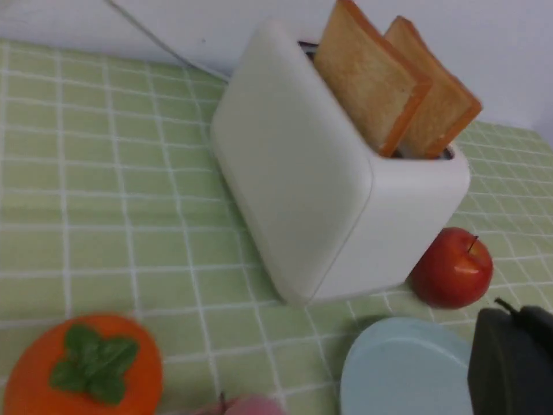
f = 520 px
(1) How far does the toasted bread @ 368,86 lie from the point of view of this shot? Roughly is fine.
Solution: 38 cm
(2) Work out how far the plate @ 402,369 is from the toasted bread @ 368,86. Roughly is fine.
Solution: 25 cm
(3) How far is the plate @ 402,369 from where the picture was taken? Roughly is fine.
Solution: 46 cm
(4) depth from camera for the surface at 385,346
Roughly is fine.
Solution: 46 cm
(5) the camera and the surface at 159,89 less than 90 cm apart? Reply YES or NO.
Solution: YES
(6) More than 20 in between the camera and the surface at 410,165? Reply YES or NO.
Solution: NO
